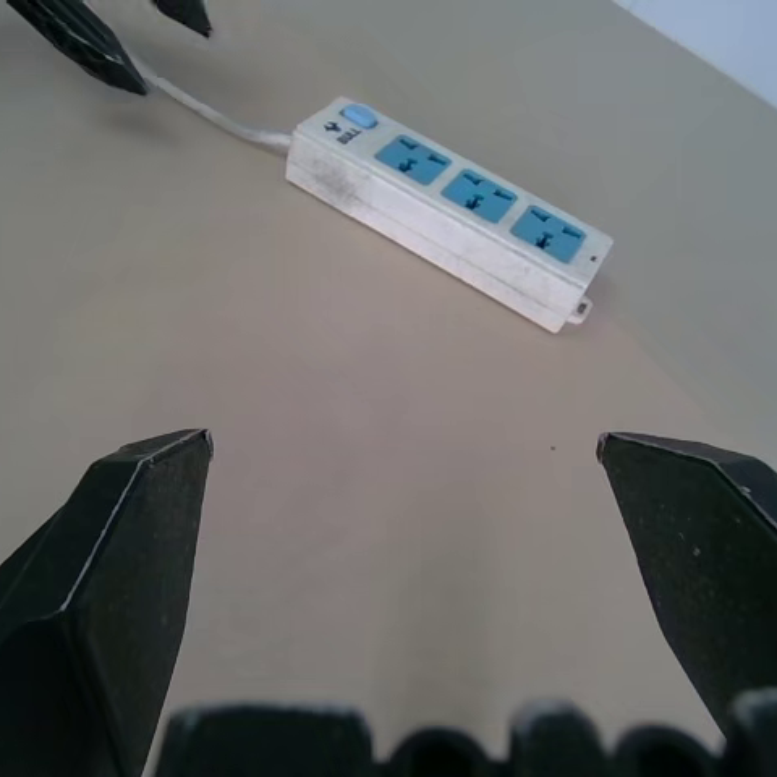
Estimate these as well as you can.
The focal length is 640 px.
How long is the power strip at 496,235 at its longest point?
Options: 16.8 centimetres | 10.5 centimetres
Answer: 16.8 centimetres
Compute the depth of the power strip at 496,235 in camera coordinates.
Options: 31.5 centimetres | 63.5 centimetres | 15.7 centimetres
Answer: 31.5 centimetres
